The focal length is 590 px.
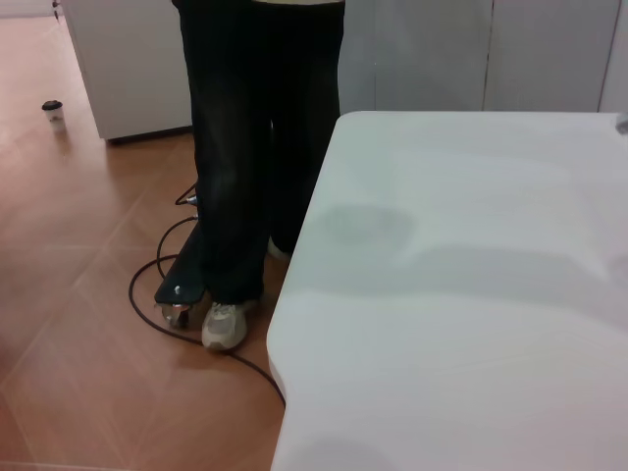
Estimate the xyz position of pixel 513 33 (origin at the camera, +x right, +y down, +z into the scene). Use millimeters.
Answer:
(544, -576, 1693)

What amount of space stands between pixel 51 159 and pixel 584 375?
2.165 meters

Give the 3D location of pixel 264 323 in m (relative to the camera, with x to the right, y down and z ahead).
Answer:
(-0.138, 0.211, 1.457)

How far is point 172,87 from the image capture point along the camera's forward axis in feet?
7.051

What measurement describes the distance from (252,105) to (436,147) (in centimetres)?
70.5

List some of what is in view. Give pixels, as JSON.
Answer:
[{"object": "black cable", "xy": [142, 316]}]

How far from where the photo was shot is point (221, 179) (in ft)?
4.107

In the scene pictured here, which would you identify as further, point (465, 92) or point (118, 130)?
point (118, 130)

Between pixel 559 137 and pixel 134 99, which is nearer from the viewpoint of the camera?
pixel 559 137

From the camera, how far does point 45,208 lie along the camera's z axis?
1.900 m

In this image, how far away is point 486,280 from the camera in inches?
16.87

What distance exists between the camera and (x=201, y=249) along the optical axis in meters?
1.365

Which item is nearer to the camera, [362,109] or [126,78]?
[362,109]

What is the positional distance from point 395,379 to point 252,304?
1106mm

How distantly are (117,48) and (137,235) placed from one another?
71.8 centimetres

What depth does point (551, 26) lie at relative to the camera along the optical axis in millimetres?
1671

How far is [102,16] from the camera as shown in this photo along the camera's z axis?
1.977m

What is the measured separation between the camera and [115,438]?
1.204 meters
